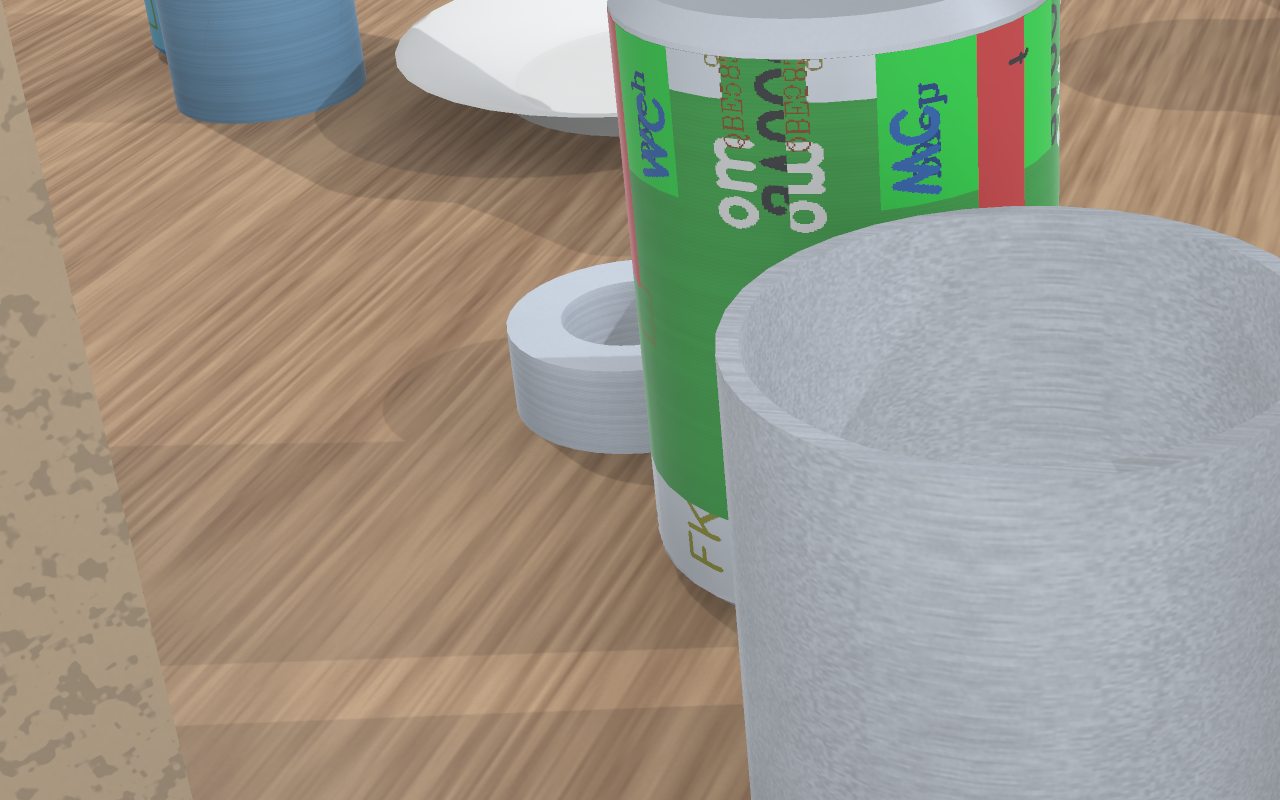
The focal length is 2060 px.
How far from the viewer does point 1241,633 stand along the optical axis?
0.808 feet

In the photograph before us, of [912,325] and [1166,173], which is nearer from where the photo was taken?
[912,325]

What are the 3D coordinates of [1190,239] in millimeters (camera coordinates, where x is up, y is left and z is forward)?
(22, -76, 285)

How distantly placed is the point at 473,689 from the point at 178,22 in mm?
329

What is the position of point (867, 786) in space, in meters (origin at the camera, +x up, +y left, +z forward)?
(-0.049, -0.029, 0.260)

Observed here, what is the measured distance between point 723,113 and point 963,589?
10.5 centimetres

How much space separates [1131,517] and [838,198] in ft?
0.32

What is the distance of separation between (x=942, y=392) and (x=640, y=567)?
9.3 centimetres

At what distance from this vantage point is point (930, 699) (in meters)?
0.25

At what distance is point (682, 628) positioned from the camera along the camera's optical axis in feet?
1.20

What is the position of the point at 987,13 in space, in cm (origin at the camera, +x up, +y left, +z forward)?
(5.9, -5.3, 31.2)

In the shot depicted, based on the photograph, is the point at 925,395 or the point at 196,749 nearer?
the point at 925,395

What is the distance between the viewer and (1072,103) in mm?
578

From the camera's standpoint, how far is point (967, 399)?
31.0 centimetres

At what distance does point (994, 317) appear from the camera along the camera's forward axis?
0.30m

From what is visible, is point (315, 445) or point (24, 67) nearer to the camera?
point (315, 445)

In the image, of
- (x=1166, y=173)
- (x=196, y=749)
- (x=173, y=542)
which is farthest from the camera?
(x=1166, y=173)

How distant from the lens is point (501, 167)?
22.57 inches

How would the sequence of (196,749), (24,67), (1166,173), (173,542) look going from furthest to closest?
(24,67) > (1166,173) > (173,542) > (196,749)

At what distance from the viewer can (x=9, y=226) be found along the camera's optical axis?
210 mm

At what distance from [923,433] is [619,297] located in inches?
5.95

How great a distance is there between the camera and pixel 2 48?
0.667ft

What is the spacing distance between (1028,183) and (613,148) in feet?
0.85
